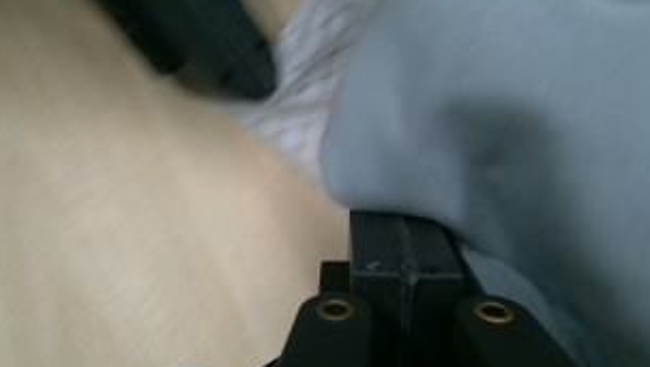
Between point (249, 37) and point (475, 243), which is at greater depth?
Point (249, 37).

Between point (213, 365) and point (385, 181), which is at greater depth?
Point (213, 365).

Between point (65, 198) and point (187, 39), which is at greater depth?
Point (65, 198).

